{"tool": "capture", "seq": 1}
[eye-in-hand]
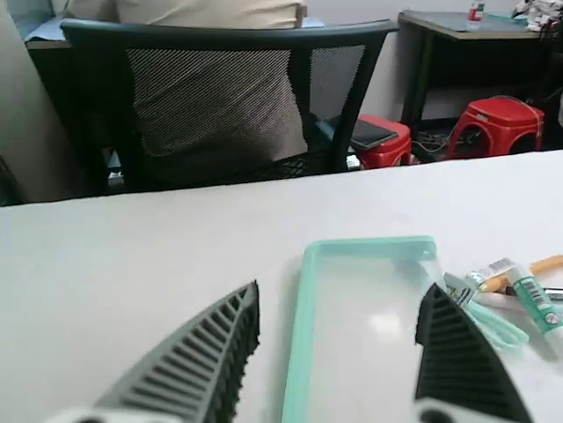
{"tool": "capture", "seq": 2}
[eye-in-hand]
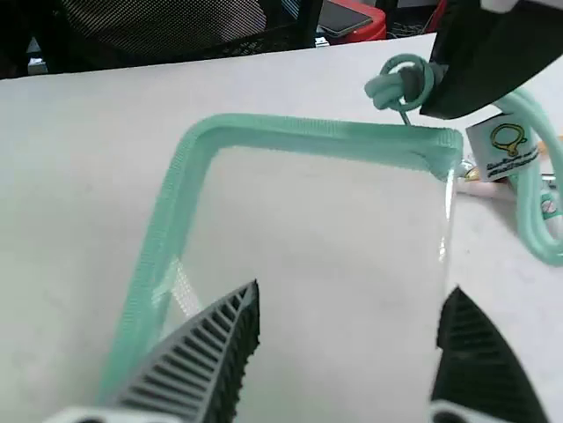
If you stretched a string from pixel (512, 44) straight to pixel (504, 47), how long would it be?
2 mm.

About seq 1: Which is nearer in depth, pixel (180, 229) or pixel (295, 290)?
Pixel (295, 290).

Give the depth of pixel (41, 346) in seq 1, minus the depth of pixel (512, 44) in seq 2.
218 mm.

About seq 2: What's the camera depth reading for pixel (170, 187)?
183 mm.

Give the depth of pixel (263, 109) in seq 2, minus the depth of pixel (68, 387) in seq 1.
76 mm.

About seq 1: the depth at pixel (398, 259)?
418 mm.

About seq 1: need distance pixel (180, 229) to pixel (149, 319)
134 mm.

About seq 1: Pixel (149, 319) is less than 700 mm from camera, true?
Yep.

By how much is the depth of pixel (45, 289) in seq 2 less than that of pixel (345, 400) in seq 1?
46 mm.

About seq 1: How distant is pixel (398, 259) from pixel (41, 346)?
341 mm.

